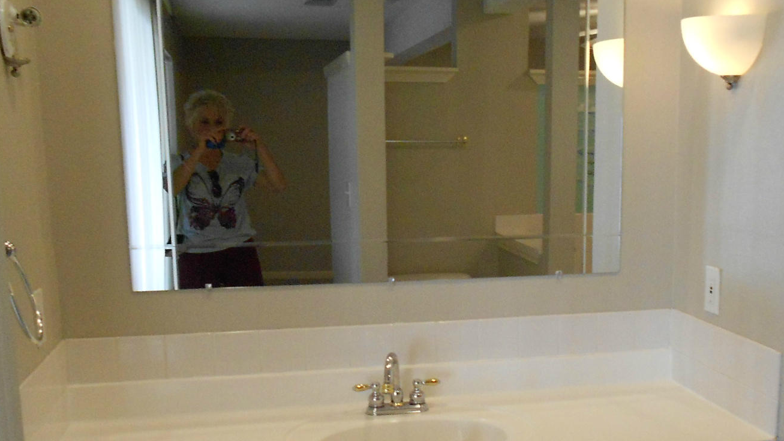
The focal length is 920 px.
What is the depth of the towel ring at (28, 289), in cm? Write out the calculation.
Edges: (12, 242), (32, 342)
Physical size ≈ 17.7 cm
Size in pixels = √((32 − 12)² + (342 − 242)²) = 102 px
Depth = focal length × physical size / size in pixels = 920 × 17.7 / 102 = 159.6 cm
